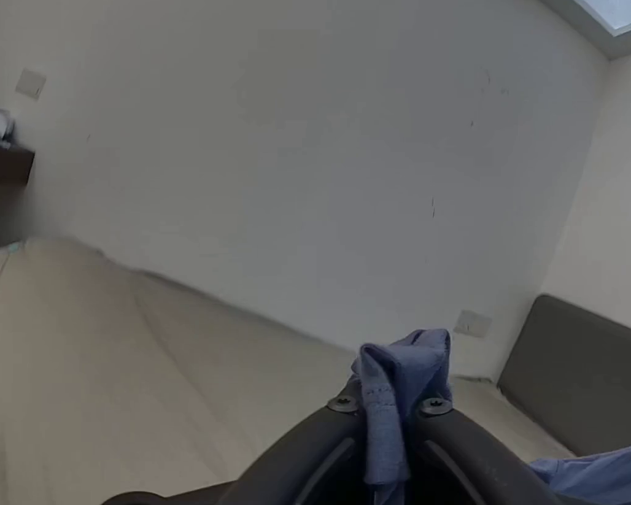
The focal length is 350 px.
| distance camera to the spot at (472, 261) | 53 in |
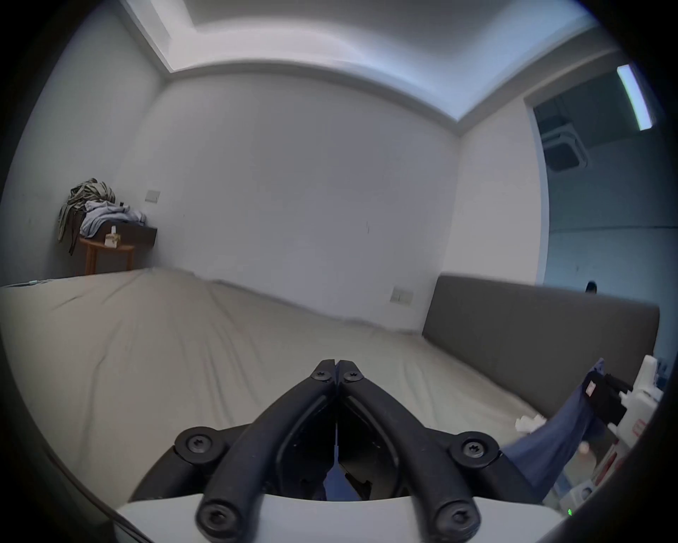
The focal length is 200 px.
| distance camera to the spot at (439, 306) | 51 in |
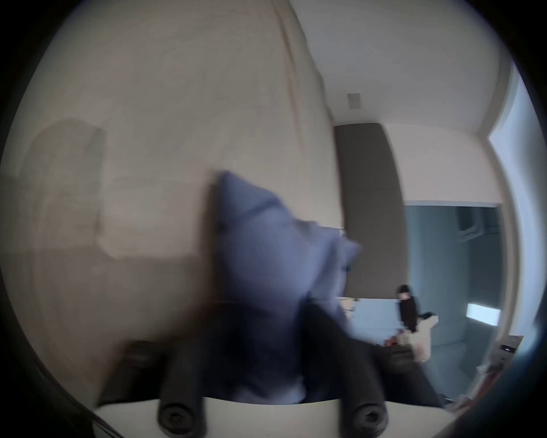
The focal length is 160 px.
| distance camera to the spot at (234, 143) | 4 in |
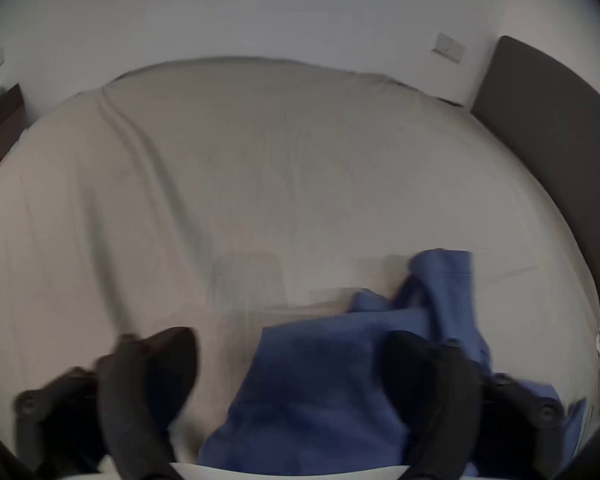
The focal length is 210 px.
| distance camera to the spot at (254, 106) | 11 in |
